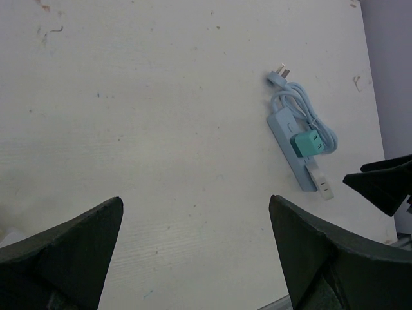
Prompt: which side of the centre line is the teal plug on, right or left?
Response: Right

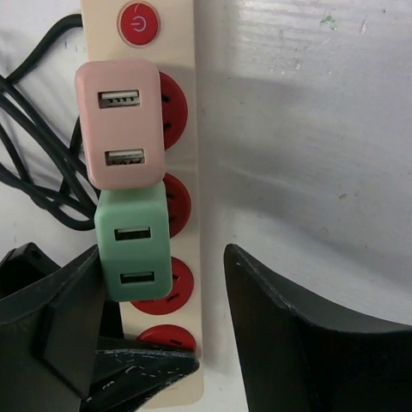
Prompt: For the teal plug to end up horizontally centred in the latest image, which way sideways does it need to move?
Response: Right

